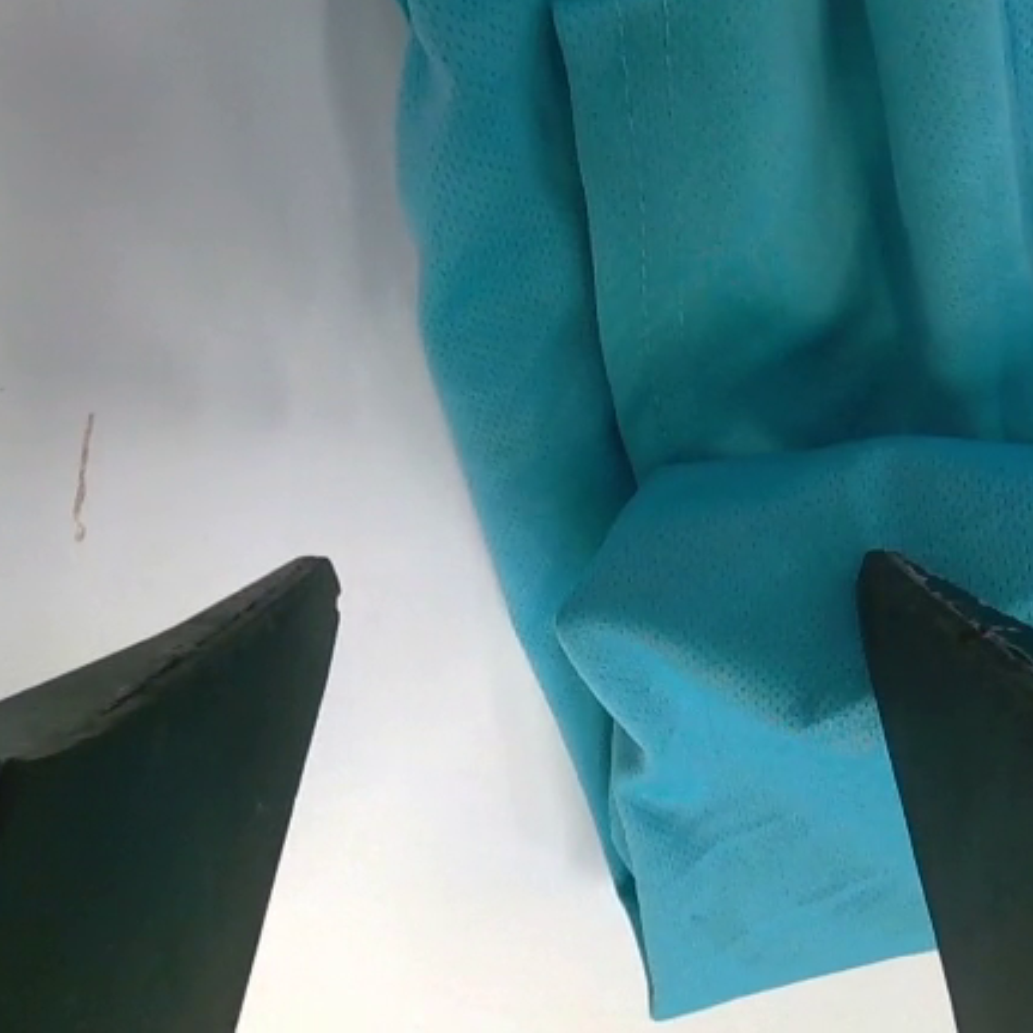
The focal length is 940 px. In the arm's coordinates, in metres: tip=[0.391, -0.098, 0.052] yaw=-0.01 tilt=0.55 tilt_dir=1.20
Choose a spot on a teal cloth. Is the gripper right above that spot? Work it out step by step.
Teal cloth: at (914, 219)
Spot straight below the gripper: (590, 568)
Offset right in the image ≈ 0.056 m
Offset up in the image ≈ 0.053 m
Image right, in the arm's axes = (cos(yaw), sin(yaw)) = (cos(-0.01), sin(-0.01)) = (1.000, -0.010)
Image up, in the arm's axes = (-sin(yaw), cos(yaw)) = (0.010, 1.000)
Move = offset right × image right + offset up × image up = 0.056 × (1.000, -0.010) + 0.053 × (0.010, 1.000) = (0.057, 0.052) m
Goal = tip + move = (0.391, -0.098) + (0.057, 0.052) = (0.448, -0.046) m
Distance to move = √(0.057² + 0.052²) = 0.077 m
Lined up (within 0.02 m)? 0.077 ≥ 0.02, so no
